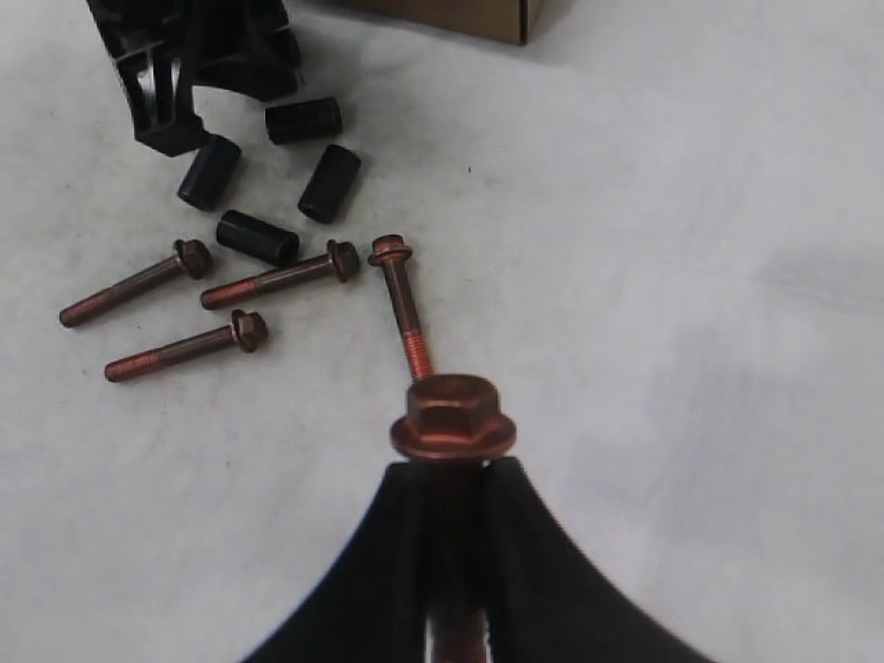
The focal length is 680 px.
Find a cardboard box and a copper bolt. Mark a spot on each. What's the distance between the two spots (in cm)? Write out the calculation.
Cardboard box: pixel (502, 26), depth: about 32.9 cm
Copper bolt: pixel (339, 263), depth: about 30.0 cm
Difference across the image: about 13.8 cm
Depth difference = 32.9 - 30.0 = 2.9 cm
Total distance = sqrt(difference across the image^2 + depth difference^2) = sqrt(13.8^2 + 2.9^2) = 14.1 cm
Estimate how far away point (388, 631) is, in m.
0.07
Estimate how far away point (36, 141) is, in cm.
35.5
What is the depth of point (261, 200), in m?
0.33
